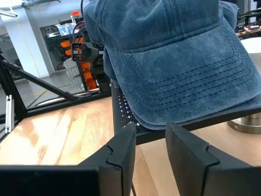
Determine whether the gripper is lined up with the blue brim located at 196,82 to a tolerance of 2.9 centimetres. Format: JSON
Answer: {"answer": false}
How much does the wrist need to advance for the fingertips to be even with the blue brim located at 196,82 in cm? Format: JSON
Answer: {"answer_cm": 10.4}
